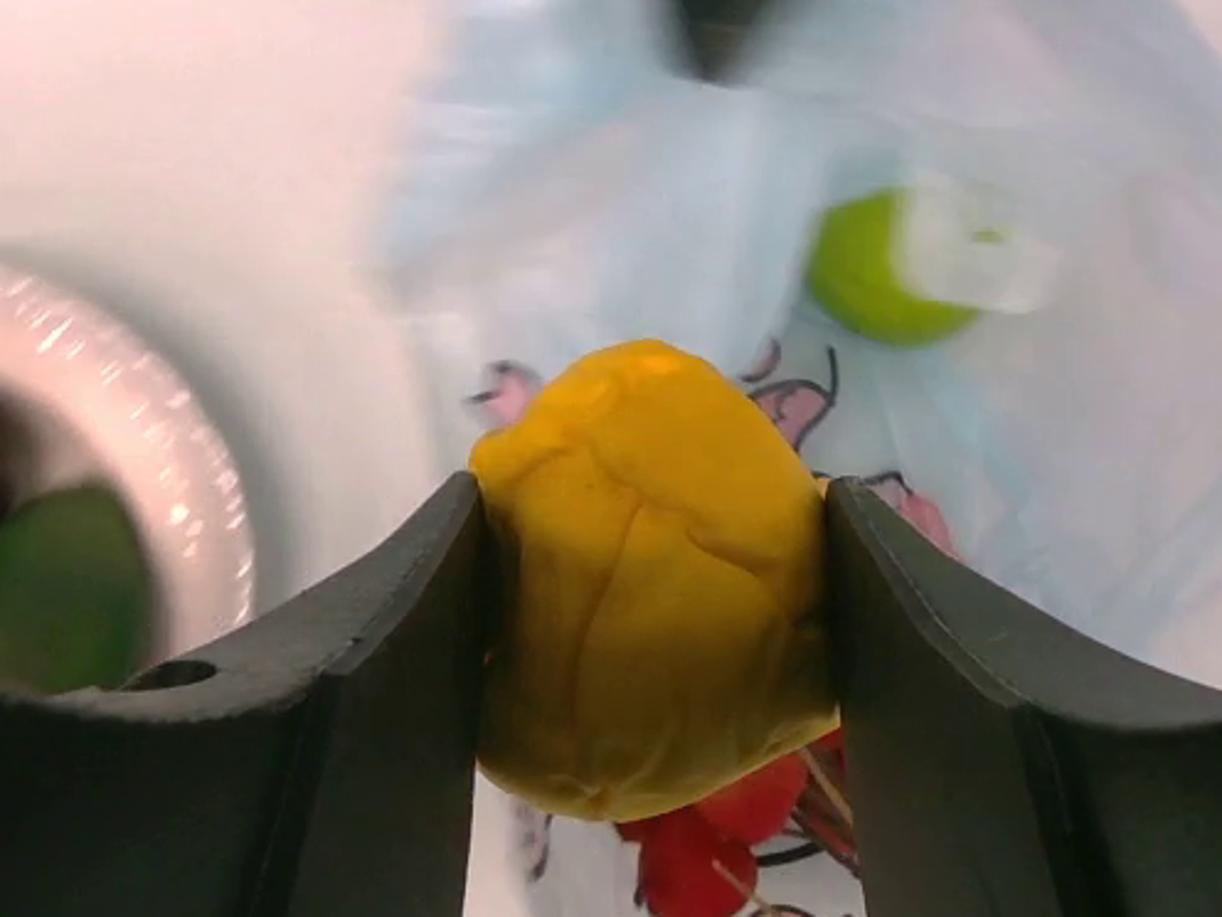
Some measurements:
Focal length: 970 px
For my lab report, what is the width of the lumpy yellow fruit at column 651, row 590? Tell me briefly.
Around 4.2 cm, I'd say.
Give me a length estimate for the lumpy yellow fruit at column 651, row 590. Tell me briefly.
Roughly 6.3 cm.
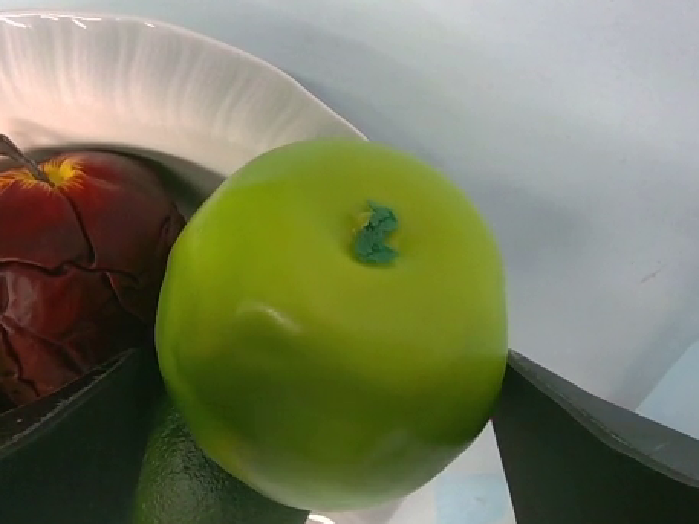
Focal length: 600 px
For my lab report, what is the width of the green apple at column 335, row 318? Tell me briefly.
Around 7.2 cm, I'd say.
